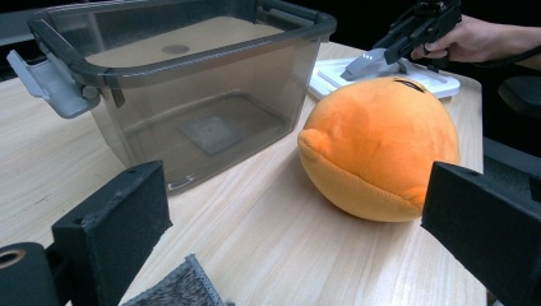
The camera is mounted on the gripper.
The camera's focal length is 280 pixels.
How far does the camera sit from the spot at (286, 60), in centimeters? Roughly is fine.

Close to 25 centimeters.

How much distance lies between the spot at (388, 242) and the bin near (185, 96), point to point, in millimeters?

It's about 199 millimeters.

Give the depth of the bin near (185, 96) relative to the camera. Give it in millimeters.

The camera is 197 millimeters from the bin near (185, 96).

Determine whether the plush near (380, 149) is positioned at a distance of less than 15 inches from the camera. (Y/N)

Y

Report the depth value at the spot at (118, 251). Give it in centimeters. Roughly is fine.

That's 6 centimeters.

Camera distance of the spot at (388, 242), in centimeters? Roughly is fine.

Close to 23 centimeters.

